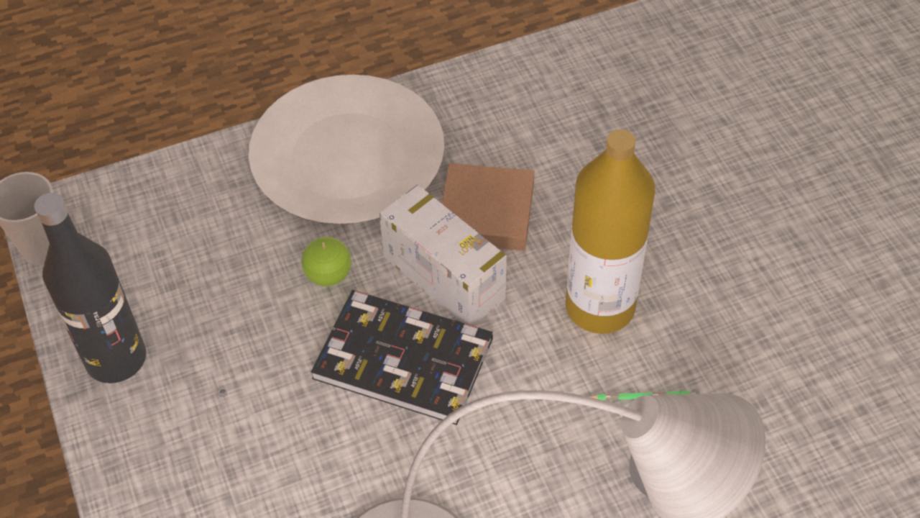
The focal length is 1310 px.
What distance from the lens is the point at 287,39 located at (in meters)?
2.826

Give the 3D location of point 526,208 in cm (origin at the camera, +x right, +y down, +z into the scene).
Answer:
(8.6, -6.5, 169.4)

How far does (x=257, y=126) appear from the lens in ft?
5.875

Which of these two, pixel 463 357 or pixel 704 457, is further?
pixel 463 357

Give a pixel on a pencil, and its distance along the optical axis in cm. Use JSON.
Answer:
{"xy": [634, 395], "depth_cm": 155.3}

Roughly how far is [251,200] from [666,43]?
2.113 ft

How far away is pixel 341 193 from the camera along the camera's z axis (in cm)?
174.4

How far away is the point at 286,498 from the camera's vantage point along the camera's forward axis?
1490 mm

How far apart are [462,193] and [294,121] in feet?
0.902

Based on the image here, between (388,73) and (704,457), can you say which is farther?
(388,73)

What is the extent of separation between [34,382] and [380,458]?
1051mm

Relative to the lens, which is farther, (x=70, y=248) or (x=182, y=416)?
(x=182, y=416)

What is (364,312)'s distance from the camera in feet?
5.306

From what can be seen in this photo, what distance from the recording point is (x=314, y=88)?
1835 millimetres

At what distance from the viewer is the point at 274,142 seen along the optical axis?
5.866ft

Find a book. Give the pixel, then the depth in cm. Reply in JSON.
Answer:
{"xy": [402, 355], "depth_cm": 158.0}

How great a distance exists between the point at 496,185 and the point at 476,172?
3.5 centimetres

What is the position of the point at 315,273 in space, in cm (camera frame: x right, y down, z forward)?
(-17.9, 1.7, 162.3)

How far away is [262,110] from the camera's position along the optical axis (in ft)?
8.877
